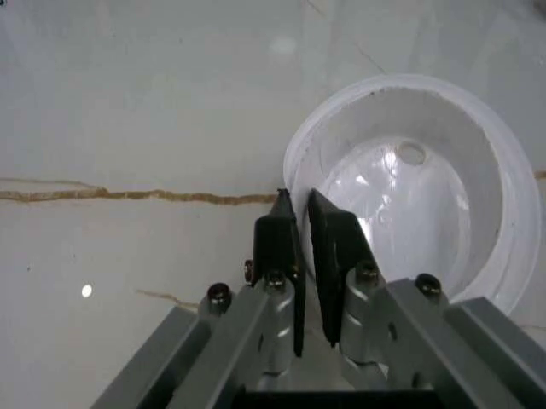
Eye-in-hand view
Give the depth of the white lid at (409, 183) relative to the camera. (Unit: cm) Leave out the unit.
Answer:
14.8
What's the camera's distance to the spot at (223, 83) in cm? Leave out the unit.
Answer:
20.0
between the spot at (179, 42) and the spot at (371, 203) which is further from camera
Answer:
spot at (179, 42)
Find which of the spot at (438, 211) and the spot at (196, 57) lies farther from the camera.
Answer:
spot at (196, 57)
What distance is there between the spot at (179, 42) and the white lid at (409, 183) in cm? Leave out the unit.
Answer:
19.5
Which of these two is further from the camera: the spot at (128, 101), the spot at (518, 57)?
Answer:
spot at (518, 57)
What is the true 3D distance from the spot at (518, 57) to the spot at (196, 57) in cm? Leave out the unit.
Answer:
25.9
